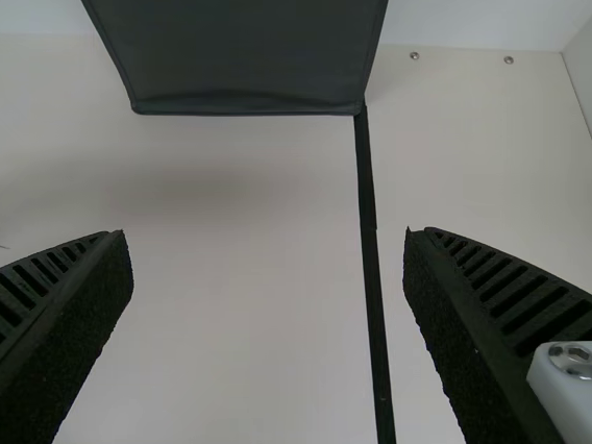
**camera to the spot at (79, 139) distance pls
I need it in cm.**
Estimated at 50.3 cm.

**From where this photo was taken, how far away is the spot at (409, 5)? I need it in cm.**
Approximately 53.4 cm.

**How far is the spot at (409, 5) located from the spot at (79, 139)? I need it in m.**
0.458 m

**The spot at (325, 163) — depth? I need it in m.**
The depth is 0.505 m.

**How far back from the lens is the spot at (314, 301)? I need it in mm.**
It's roughly 435 mm from the lens.

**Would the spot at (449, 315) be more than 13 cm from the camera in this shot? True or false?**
False

